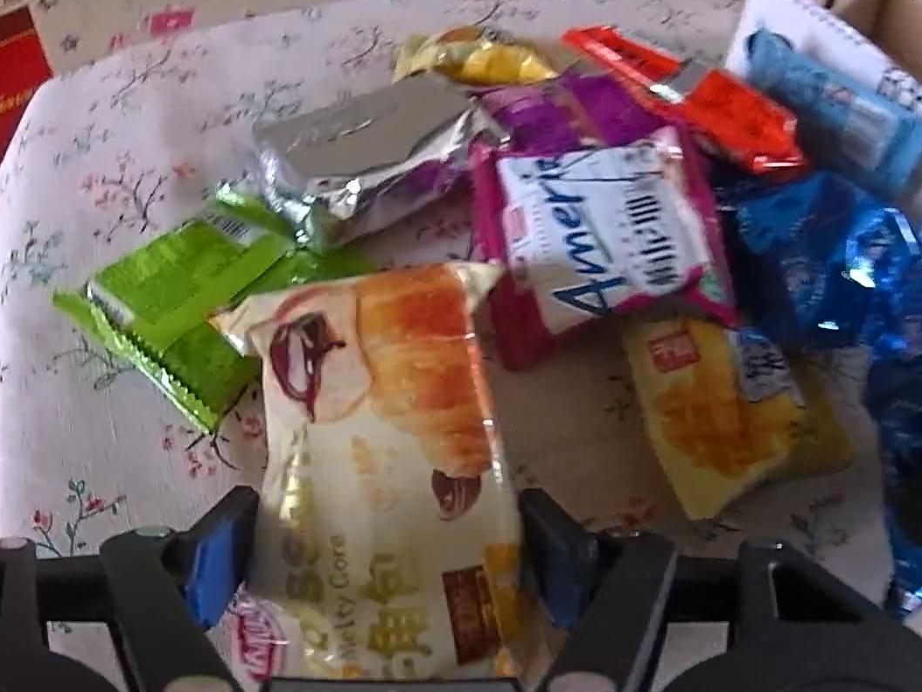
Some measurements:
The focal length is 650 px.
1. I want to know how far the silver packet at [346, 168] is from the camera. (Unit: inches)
8.2 in
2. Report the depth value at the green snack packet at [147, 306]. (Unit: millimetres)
188 mm
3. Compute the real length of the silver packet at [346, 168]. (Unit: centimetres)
8.5 cm
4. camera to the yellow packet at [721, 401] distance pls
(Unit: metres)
0.173 m
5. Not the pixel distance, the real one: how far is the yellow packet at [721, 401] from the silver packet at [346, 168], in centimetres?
13.9 cm
